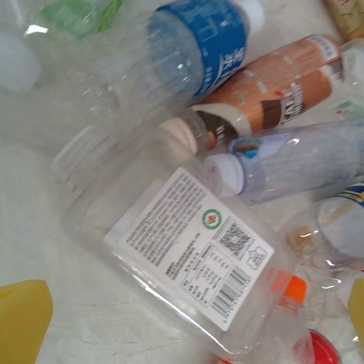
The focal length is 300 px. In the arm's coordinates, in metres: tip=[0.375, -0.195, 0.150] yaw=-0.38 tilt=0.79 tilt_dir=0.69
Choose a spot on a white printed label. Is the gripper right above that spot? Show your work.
White printed label: at (187, 250)
Going straight down, the gripper lands at: (136, 276)
Gap right in the image ≈ 0.029 m
Gap up in the image ≈ 0.014 m
Image right, in the arm's axes = (cos(yaw), sin(yaw)) = (cos(-0.38), sin(-0.38)) = (0.929, -0.371)
Image up, in the arm's axes = (-sin(yaw), cos(yaw)) = (0.371, 0.929)
Move = gap right × image right + gap up × image up = 0.029 × (0.929, -0.371) + 0.014 × (0.371, 0.929) = (0.032, 0.002) m
Target = tip + move = (0.375, -0.195) + (0.032, 0.002) = (0.407, -0.193) m
Distance to move = √(0.032² + 0.002²) = 0.032 m
Lined up (within 0.02 m)? 0.032 ≥ 0.02, so no
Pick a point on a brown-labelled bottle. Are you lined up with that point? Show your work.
Brown-labelled bottle: at (278, 91)
Going straight down, the gripper lands at: (136, 276)
Gap right in the image ≈ 0.098 m
Gap up in the image ≈ 0.127 m
Image right, in the arm's axes = (cos(yaw), sin(yaw)) = (cos(-0.38), sin(-0.38)) = (0.929, -0.371)
Image up, in the arm's axes = (-sin(yaw), cos(yaw)) = (0.371, 0.929)
Move = gap right × image right + gap up × image up = 0.098 × (0.929, -0.371) + 0.127 × (0.371, 0.929) = (0.138, 0.082) m
Target = tip + move = (0.375, -0.195) + (0.138, 0.082) = (0.513, -0.113) m
Distance to move = √(0.138² + 0.082²) = 0.161 m
Lined up (within 0.02 m)? 0.161 ≥ 0.02, so no
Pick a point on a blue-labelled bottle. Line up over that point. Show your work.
Blue-labelled bottle: at (202, 46)
Going straight down, the gripper lands at: (136, 276)
Gap right in the image ≈ 0.033 m
Gap up in the image ≈ 0.143 m
Image right, in the arm's axes = (cos(yaw), sin(yaw)) = (cos(-0.38), sin(-0.38)) = (0.929, -0.371)
Image up, in the arm's axes = (-sin(yaw), cos(yaw)) = (0.371, 0.929)
Move = gap right × image right + gap up × image up = 0.033 × (0.929, -0.371) + 0.143 × (0.371, 0.929) = (0.084, 0.121) m
Target = tip + move = (0.375, -0.195) + (0.084, 0.121) = (0.459, -0.074) m
Distance to move = √(0.084² + 0.121²) = 0.147 m
Lined up to begin with (within 0.02 m)? 0.147 ≥ 0.02, so no
